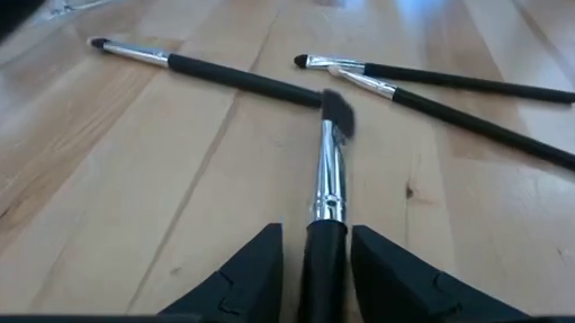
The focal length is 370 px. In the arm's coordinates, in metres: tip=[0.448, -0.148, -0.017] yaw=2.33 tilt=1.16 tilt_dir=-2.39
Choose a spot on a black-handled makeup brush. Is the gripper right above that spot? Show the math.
Black-handled makeup brush: at (328, 188)
Going straight down, the gripper lands at: (319, 244)
Error right in the picture ~ 0.004 m
Error up in the picture ~ 0.022 m
Picture right, in the arm's axes = (cos(yaw), sin(yaw)) = (cos(2.33), sin(2.33)) = (-0.688, 0.725)
Picture up, in the arm's axes = (-sin(yaw), cos(yaw)) = (-0.725, -0.688)
Move = error right * picture right + error up * picture up = 0.004 * (-0.688, 0.725) + 0.022 * (-0.725, -0.688) = (-0.019, -0.012) m
New position = tip + move = (0.448, -0.148) + (-0.019, -0.012) = (0.429, -0.160) m
Distance to move = sqrt((-0.019)**2 + (-0.012)**2) = 0.022 m
Lined up (within 0.02 m)? 0.022 >= 0.02, so no
